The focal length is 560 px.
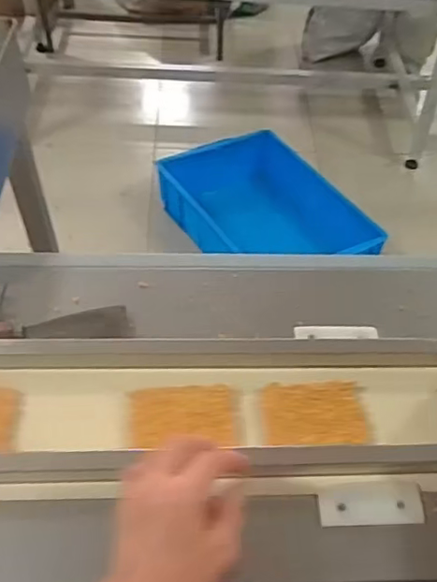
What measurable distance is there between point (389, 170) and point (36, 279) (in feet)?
6.80

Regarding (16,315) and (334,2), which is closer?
(16,315)

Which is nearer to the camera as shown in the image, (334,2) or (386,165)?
(386,165)

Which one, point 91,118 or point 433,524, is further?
point 91,118

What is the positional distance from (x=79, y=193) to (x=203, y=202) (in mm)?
517

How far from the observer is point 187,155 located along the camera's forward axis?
2.12m

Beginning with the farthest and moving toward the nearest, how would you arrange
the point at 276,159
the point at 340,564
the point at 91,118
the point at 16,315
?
the point at 91,118, the point at 276,159, the point at 16,315, the point at 340,564

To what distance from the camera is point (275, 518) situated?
44.3 cm

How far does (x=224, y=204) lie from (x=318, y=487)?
1516mm

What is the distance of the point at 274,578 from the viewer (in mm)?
425

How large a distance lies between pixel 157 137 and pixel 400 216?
1045mm

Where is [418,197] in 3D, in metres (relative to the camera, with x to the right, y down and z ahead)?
(0.816, -0.355, 2.366)

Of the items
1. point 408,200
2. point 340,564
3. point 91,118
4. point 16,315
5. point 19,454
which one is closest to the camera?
point 340,564

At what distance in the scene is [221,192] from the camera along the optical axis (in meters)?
1.95

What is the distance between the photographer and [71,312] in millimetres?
585

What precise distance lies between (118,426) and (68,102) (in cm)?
252.7

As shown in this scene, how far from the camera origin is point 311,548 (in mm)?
430

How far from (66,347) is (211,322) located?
0.14 metres

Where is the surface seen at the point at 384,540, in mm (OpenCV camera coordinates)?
(136, 203, 423)

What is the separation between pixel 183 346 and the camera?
559 millimetres

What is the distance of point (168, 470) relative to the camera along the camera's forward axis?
0.36 m

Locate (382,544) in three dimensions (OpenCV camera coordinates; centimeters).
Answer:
(13.5, 20.6, 42.2)

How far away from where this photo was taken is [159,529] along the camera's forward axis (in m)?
0.33
